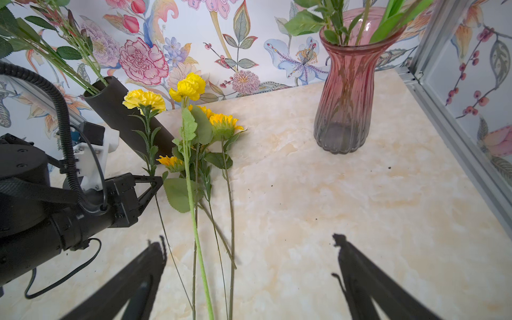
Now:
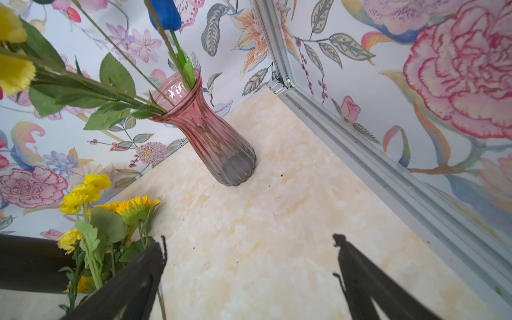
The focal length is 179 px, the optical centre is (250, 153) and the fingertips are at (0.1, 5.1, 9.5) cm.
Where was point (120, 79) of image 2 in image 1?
out of view
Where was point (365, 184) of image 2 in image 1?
[500, 224]
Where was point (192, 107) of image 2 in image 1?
[366, 57]
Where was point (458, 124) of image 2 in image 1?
out of view
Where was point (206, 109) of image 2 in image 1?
[372, 65]
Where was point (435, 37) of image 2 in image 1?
out of view
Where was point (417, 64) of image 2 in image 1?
out of view
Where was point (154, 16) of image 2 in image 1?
out of view
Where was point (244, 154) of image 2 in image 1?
[357, 128]
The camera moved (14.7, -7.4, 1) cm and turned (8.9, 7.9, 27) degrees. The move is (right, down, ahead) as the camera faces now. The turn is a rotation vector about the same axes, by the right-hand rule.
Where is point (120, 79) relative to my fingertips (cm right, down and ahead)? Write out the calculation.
Match in image 1: out of view, so can't triangulate
Depth by eye: about 21.2 cm
Right of the camera: about -15.4 cm
Down from the camera: about -8.2 cm
Offset = (right, down, depth) - fingertips = (-15.4, -8.2, 21.2) - (0.1, 5.1, 9.5) = (-15.5, -13.3, 11.7) cm
Would closing now pinch that exact spot? no
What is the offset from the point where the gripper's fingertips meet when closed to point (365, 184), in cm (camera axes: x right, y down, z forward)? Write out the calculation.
Match in image 1: (500, 224)
Lens distortion: small
Corrected for the turn = (500, 224) rotated by (-8.9, -7.9, -27) degrees = (452, 140)
Parallax in x = 452 - 365 = 87 px
Pixels from centre = 452 - 250 = 202 px
Depth = (focal length * move right - pixels from centre * move ahead) / parallax = (179 * 14.7 - 202 * 1) / 87 = (2631.3 - 202) / 87 = 2429.3 / 87 = 27.9 cm
Right of the camera: about 18.1 cm
Down from the camera: about 4.5 cm
Offset = (right, down, depth) - fingertips = (18.1, 4.5, 27.9) - (0.1, 5.1, 9.5) = (18.0, -0.6, 18.4) cm
Would closing now pinch that exact spot? no
